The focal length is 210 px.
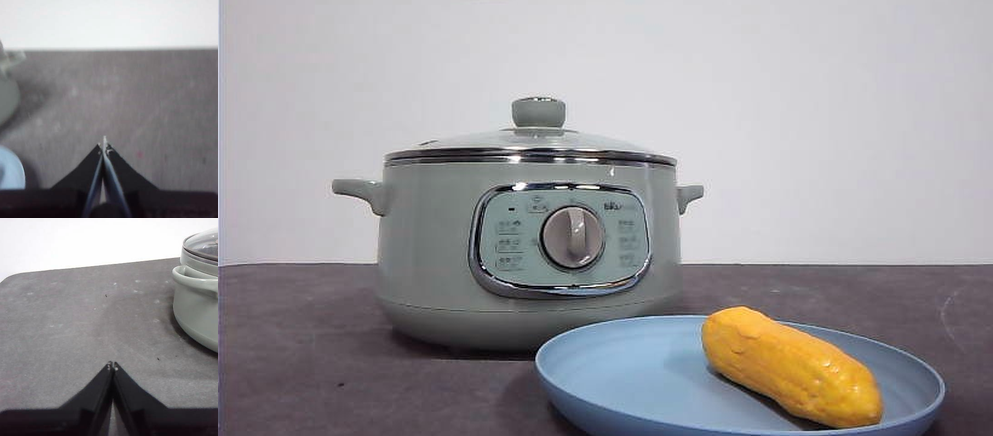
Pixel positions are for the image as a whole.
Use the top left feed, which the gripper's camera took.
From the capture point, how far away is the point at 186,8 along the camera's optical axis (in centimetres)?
64.9

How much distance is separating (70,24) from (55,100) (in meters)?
0.38

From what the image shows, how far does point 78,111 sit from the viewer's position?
42.8 cm

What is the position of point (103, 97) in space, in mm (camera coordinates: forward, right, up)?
(469, -11, 26)

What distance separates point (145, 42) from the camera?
0.73m

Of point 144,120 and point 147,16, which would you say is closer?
point 144,120

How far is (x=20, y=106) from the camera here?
453 mm

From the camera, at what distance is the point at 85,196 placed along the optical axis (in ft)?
0.24

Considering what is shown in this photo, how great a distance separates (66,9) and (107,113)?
1.544ft

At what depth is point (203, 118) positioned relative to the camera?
0.39 meters

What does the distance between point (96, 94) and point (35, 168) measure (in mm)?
229

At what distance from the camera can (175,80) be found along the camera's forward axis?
51.7cm

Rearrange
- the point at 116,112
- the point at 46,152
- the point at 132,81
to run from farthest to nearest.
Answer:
the point at 132,81 > the point at 116,112 > the point at 46,152

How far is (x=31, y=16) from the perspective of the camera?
0.74 meters

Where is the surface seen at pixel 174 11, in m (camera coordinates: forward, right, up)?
(0.660, 0.201, 0.300)

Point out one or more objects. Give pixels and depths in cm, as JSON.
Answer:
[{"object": "plate", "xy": [8, 167], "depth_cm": 29.5}]

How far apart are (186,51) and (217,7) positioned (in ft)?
0.48

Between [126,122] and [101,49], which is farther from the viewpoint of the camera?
[101,49]
